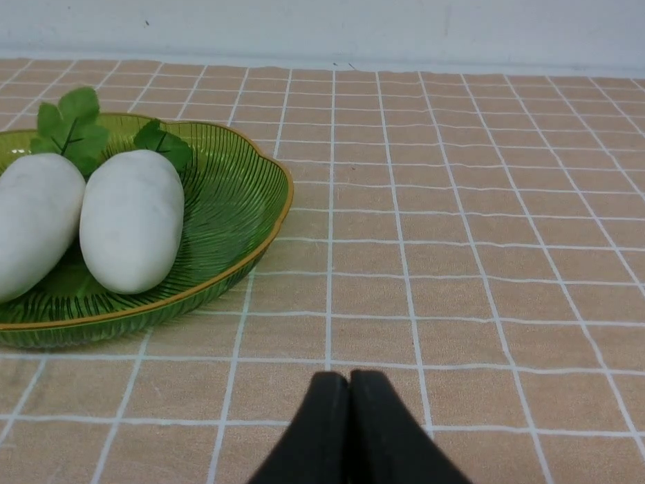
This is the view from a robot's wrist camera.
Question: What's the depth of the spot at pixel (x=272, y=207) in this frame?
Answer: 40.5 cm

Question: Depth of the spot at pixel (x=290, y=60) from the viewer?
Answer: 72.3 cm

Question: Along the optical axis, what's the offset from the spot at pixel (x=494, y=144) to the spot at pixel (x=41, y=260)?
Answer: -21.2 cm

